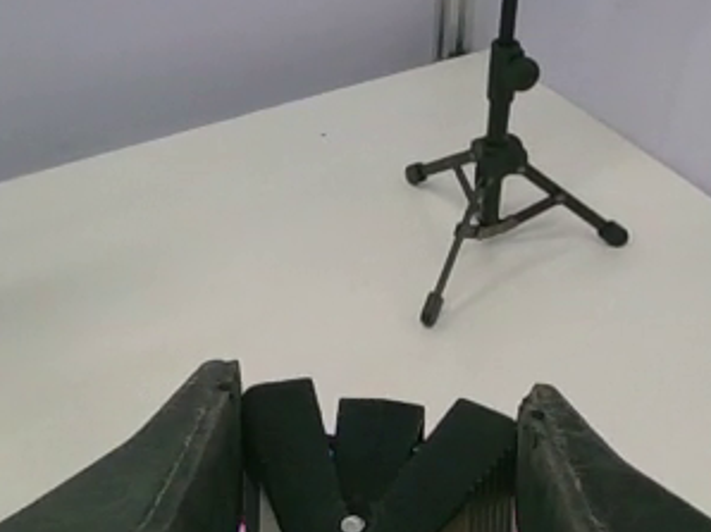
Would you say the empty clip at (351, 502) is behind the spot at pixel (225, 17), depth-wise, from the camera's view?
No
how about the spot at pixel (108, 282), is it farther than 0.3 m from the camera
Yes
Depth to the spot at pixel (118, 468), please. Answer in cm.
9.7 cm
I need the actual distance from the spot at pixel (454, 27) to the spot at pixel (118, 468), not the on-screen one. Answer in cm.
90.6 cm
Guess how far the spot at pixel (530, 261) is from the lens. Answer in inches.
26.5 in
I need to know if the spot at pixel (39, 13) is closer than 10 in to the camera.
No
